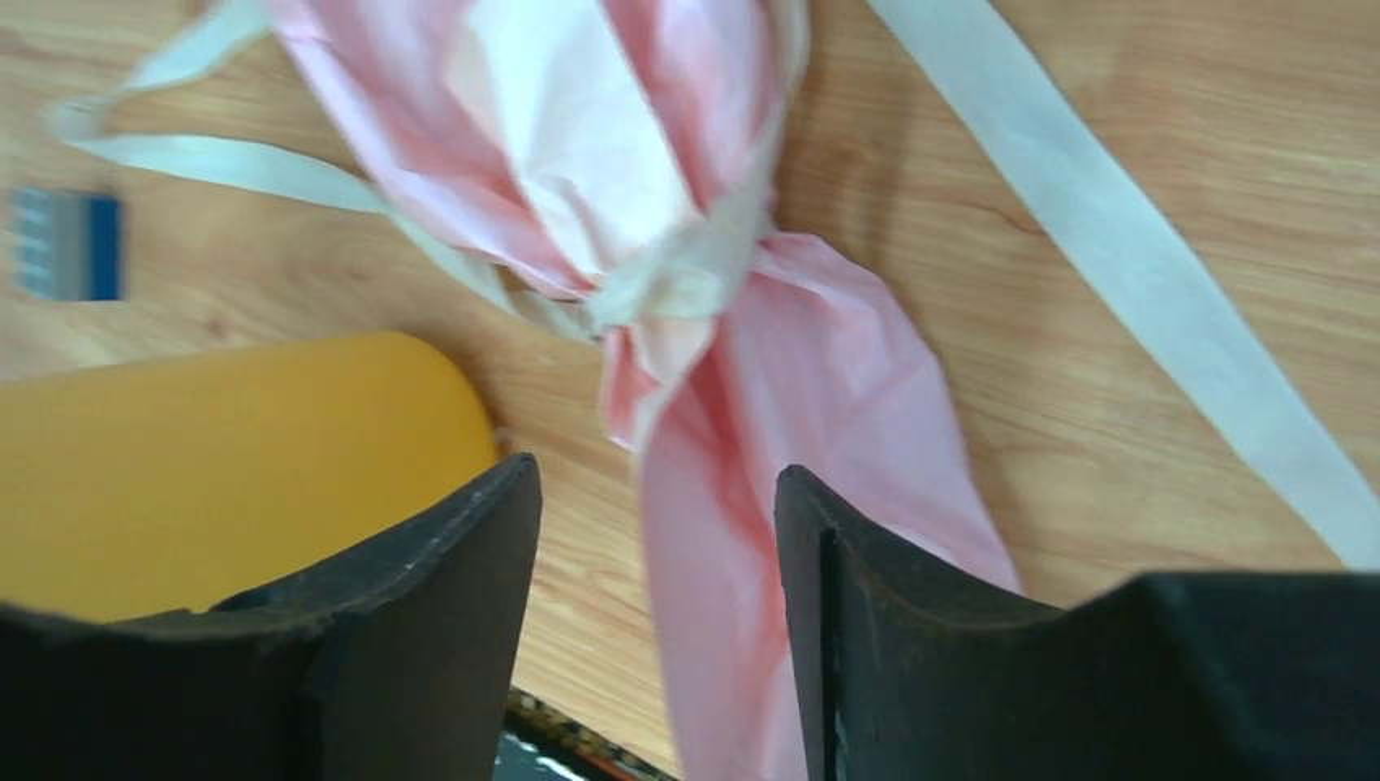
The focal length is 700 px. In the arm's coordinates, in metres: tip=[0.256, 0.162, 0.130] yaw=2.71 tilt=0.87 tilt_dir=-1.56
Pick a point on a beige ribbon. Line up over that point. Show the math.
Beige ribbon: pixel (684, 285)
Where the gripper would land: (786, 416)
Gap right in the picture ~ -0.015 m
Gap up in the picture ~ 0.040 m
Picture right, in the arm's axes = (cos(yaw), sin(yaw)) = (cos(2.71), sin(2.71)) = (-0.908, 0.418)
Picture up, in the arm's axes = (-sin(yaw), cos(yaw)) = (-0.418, -0.908)
Move = gap right * picture right + gap up * picture up = -0.015 * (-0.908, 0.418) + 0.040 * (-0.418, -0.908) = (-0.003, -0.043) m
Goal = tip + move = (0.256, 0.162) + (-0.003, -0.043) = (0.253, 0.119) m
Length of the move = sqrt((-0.003)**2 + (-0.043)**2) = 0.043 m
Already lined up (within 0.02 m)? 0.043 >= 0.02, so no
